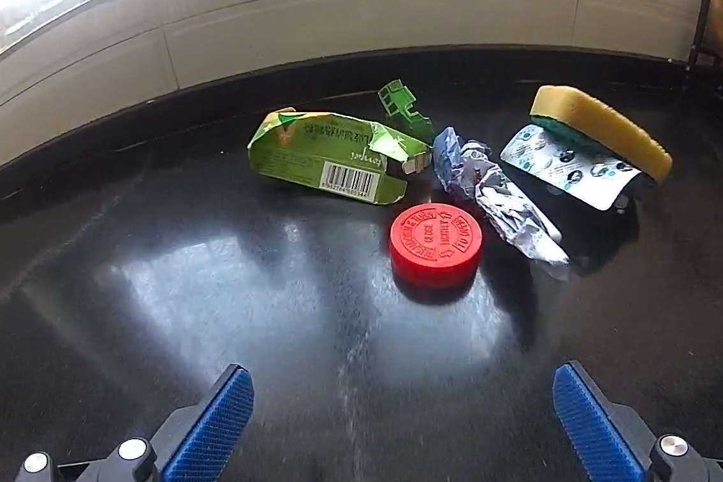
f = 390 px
If a tape measure were stretched from the foil blister pack to the red lid, which way would it unroll in the image, left or right? Left
Someone faces the lens and wants the foil blister pack. Starting from the red lid, which way should they reach, their right or left? Left
Counting pixel columns from the left edge, does the yellow sponge come after the middle column? Yes
Reading the photo row by row from the top, which of the foil blister pack or the red lid would you reach first? The foil blister pack
If you ran np.fliplr on the photo, which side would the yellow sponge appear on, right or left? Left
